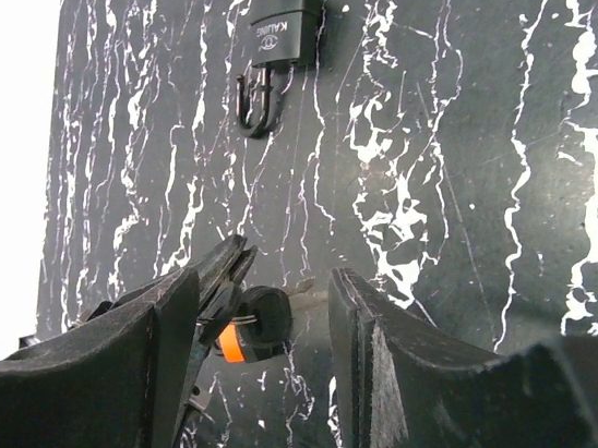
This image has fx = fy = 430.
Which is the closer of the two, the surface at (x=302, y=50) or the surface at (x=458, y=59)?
the surface at (x=458, y=59)
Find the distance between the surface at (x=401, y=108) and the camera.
about 0.267 m
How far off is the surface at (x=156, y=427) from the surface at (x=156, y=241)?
about 0.369 m
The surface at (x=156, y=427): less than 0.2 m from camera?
yes
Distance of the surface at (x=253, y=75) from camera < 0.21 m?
no
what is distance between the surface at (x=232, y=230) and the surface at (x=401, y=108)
about 0.172 m
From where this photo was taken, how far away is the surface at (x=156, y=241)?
about 0.442 m
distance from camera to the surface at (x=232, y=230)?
about 0.365 m
